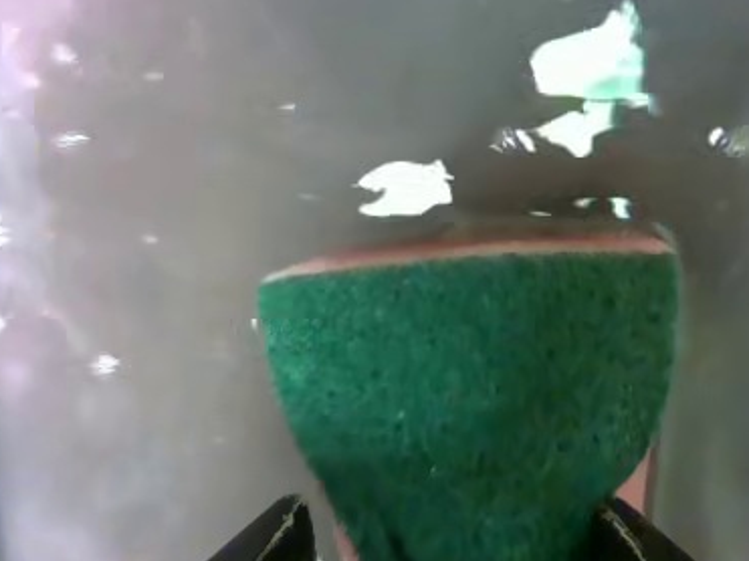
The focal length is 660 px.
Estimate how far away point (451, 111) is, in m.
0.10
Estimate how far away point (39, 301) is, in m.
0.12
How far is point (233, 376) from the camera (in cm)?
11.5
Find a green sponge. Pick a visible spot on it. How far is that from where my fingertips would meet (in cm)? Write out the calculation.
Where the fingertips would meet: at (446, 532), depth ≈ 9.5 cm
Green sponge: at (475, 354), depth ≈ 7.8 cm
Forward = object depth − fingertip depth = 7.8 − 9.5 = -1.7 cm
Right of the fingertips ≈ 0.3 cm
Down from the fingertips ≈ -2.7 cm
Straight-line distance = √(forward² + right² + down²) = √((-1.7)² + 0.3² + (-2.7)²) = 3.2 cm
